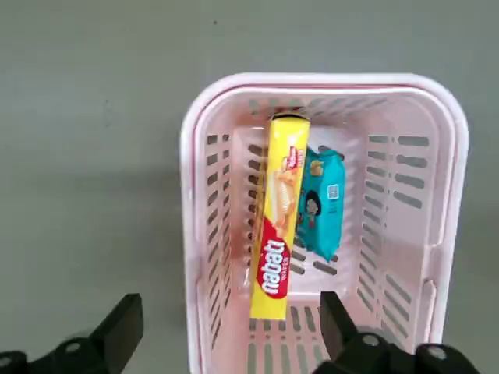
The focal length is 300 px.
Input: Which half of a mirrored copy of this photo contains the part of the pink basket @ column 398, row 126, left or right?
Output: left
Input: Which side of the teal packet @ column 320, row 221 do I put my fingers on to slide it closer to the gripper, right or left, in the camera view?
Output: right
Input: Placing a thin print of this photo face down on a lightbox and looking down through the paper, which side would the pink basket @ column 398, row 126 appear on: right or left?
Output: left
